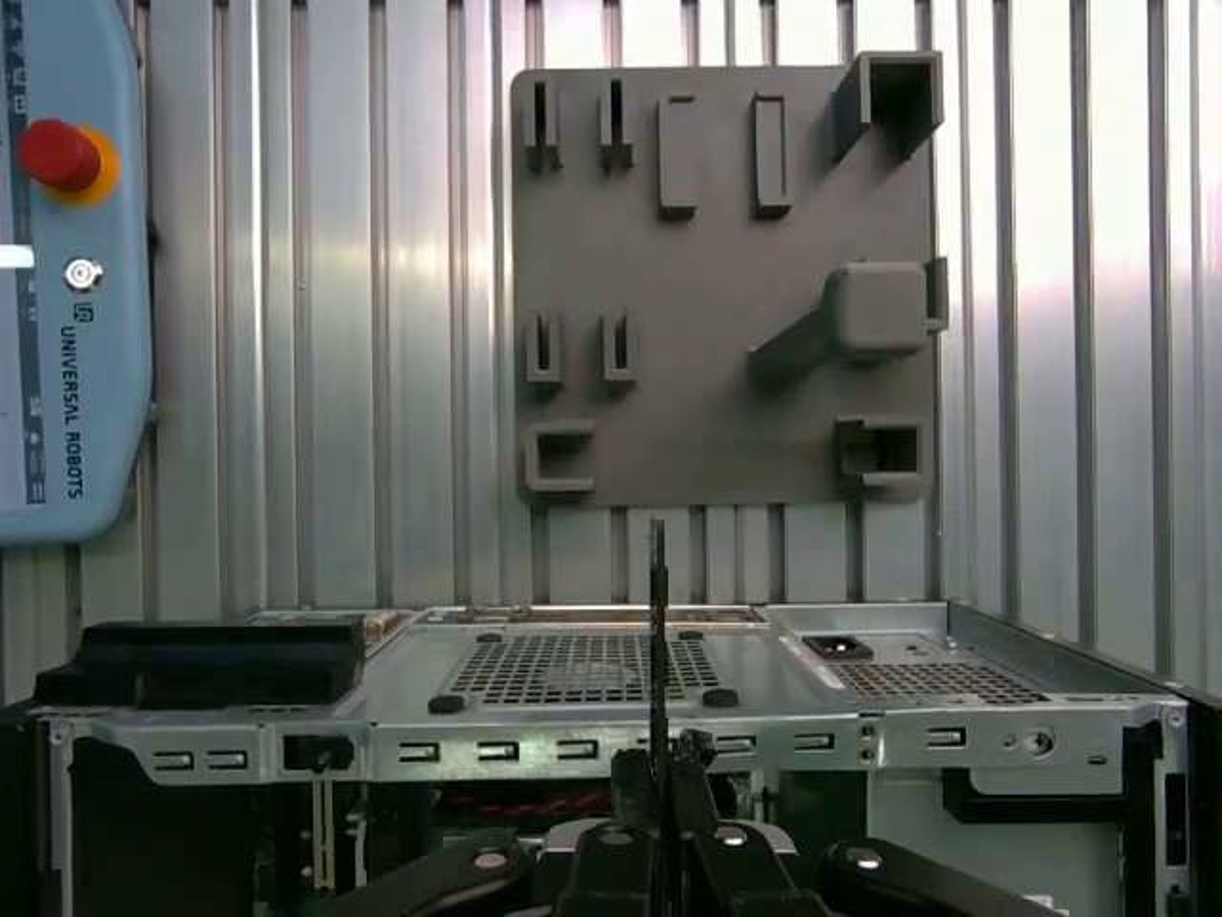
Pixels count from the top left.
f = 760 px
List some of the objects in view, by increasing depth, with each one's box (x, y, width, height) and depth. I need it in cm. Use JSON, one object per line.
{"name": "black plastic part", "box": [283, 736, 72, 40], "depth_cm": 20.9}
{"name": "black plastic part", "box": [943, 724, 220, 193], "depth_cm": 21.6}
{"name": "black plastic part", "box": [428, 693, 38, 21], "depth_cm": 22.3}
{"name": "black plastic part", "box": [701, 688, 38, 21], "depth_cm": 22.4}
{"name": "black plastic part", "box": [34, 621, 331, 88], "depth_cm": 23.3}
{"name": "black plastic part", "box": [804, 634, 70, 27], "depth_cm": 33.7}
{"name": "black plastic part", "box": [523, 78, 38, 96], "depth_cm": 35.4}
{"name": "black plastic part", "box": [600, 78, 34, 94], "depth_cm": 35.6}
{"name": "black plastic part", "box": [523, 420, 73, 77], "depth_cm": 35.6}
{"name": "black plastic part", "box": [832, 52, 111, 108], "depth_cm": 36.0}
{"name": "black plastic part", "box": [525, 313, 38, 84], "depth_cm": 36.1}
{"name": "black plastic part", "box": [752, 94, 42, 124], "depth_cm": 36.1}
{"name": "black plastic part", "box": [657, 94, 44, 126], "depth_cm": 36.2}
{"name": "black plastic part", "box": [600, 313, 40, 81], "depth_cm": 36.3}
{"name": "black plastic part", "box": [834, 418, 92, 84], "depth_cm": 36.4}
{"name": "gray plastic fixture board", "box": [512, 52, 435, 454], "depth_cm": 37.2}

